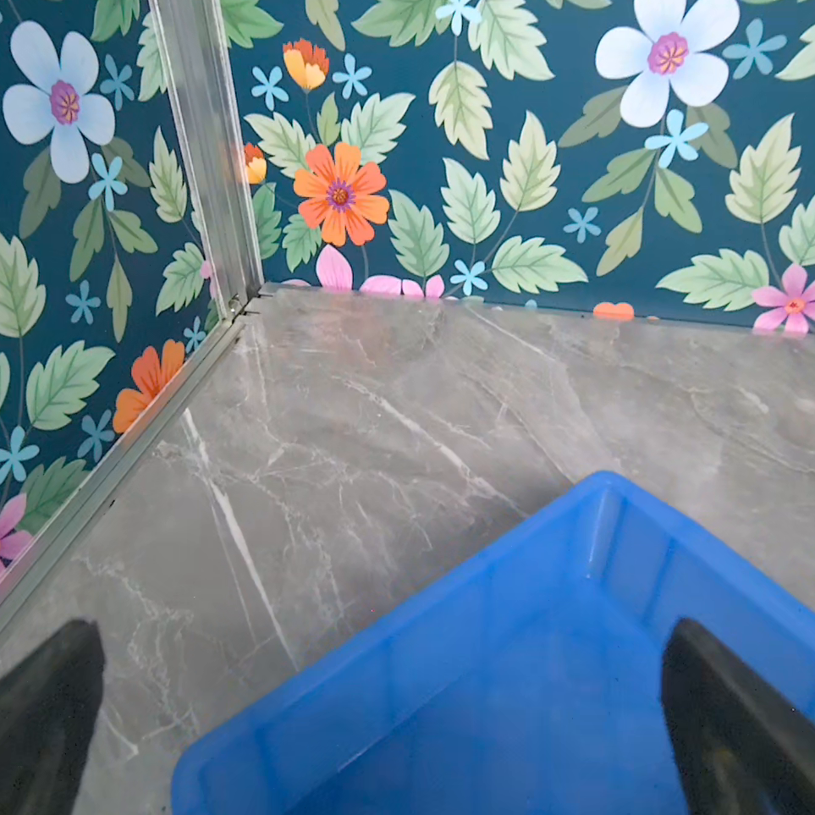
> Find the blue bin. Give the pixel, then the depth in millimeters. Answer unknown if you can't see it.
[529, 658], 243 millimeters
